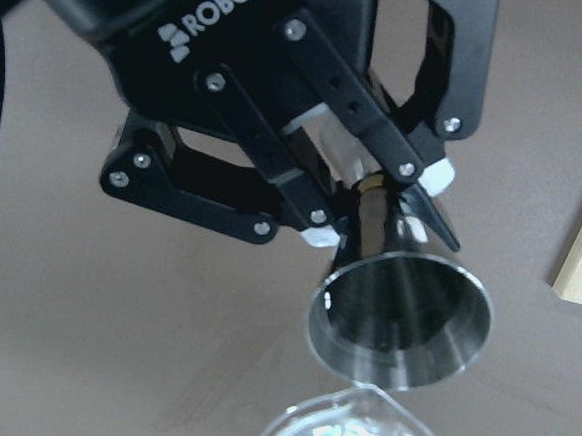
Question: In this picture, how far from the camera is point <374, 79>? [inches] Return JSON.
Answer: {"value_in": 6.7}

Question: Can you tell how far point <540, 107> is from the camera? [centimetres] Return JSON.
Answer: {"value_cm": 40.7}

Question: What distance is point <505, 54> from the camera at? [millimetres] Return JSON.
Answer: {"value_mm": 394}

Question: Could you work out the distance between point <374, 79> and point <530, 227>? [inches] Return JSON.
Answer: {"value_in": 12.6}

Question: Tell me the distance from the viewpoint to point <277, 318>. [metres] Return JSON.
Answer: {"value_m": 0.488}

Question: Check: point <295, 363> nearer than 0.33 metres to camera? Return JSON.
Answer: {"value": false}

